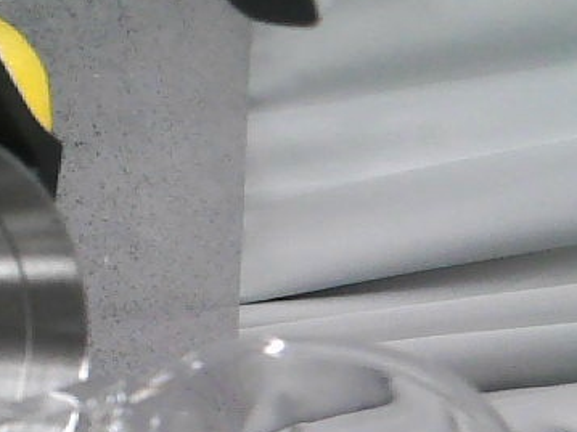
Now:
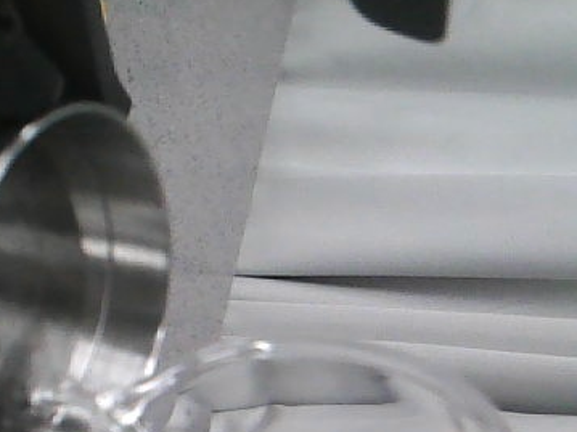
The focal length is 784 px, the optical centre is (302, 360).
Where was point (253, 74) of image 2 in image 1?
[222, 107]
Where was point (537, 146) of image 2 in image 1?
[513, 122]
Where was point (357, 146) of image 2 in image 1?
[337, 157]
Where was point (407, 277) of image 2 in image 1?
[408, 273]
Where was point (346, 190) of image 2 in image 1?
[333, 201]
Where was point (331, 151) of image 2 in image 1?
[312, 166]
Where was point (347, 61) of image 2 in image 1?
[313, 77]
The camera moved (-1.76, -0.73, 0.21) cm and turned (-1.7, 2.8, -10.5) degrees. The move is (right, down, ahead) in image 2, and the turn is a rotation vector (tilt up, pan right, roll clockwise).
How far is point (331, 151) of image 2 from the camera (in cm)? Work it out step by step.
Same point in image 1: (312, 166)
Lens distortion: small
Without the rotation = (312, 166) rotated by (1.7, -2.8, 10.5) degrees = (311, 143)
Parallax in x = 311 - 331 = -20 px
Pixels from centre = 311 - 302 = 9 px
Depth = (focal length * move right - pixels from centre * move ahead) / parallax = (784 * (-1.76) - 9 * 0.21) / (-20) = (-1379.84 - 1.89) / (-20) = -1381.73 / (-20) = 69.1 cm
